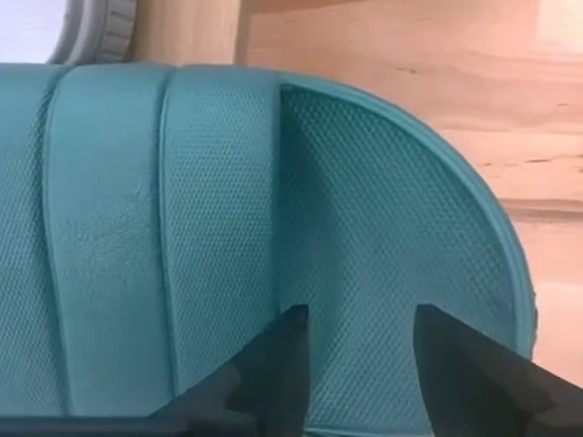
Is the teal slide seen at <139, 204> left or right of the gripper, and by how much? Use meters. Return JSON. Count right as positive. -> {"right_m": -0.055}
Up or down, and how much, to bring the fingers in line with the teal slide seen at <139, 204> in the wrist camera picture? Use meters. Return JSON. Positive means up. -> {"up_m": 0.027}
